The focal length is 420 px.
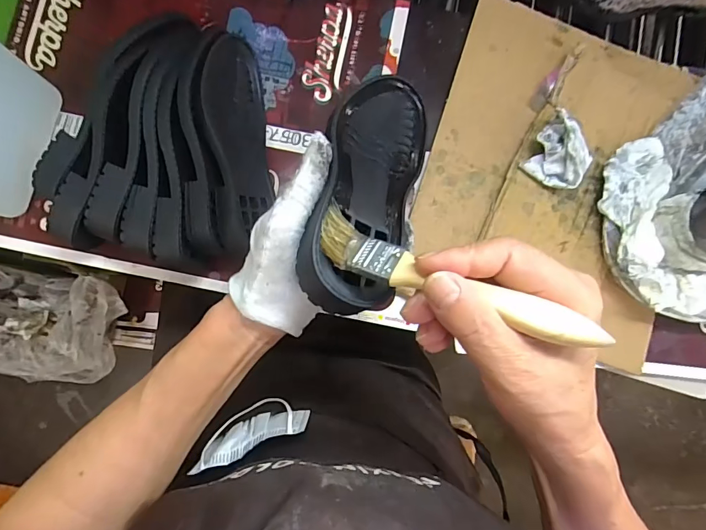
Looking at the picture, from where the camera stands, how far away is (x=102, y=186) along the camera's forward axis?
0.33m

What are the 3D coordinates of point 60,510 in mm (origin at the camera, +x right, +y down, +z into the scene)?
(-169, 142, 242)

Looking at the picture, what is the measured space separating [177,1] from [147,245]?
0.26 metres

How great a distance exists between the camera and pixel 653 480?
120.1cm

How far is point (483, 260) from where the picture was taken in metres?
0.19

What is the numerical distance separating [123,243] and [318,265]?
8.41 inches

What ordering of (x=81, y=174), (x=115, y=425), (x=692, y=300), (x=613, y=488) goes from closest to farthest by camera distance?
1. (x=613, y=488)
2. (x=115, y=425)
3. (x=81, y=174)
4. (x=692, y=300)

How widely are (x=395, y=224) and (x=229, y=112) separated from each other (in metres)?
0.21

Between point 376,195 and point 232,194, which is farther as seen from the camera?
point 232,194

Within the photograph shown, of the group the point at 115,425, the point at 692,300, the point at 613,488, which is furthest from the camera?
the point at 692,300

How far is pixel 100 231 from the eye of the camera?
1.110 ft

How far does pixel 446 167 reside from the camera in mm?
398

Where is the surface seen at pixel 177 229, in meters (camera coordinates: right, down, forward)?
(-0.143, -0.029, 0.340)

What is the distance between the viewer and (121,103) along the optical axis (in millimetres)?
331

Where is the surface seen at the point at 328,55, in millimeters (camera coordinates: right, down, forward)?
(-25, -212, 423)

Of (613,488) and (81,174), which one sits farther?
(81,174)

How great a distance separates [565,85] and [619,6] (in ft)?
0.52

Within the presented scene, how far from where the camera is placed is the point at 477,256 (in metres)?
0.19

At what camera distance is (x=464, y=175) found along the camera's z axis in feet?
1.31

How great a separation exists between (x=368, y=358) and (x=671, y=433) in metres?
1.22

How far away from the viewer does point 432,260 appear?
19.5cm

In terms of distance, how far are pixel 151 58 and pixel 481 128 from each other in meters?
0.30

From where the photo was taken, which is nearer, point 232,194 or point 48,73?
point 232,194
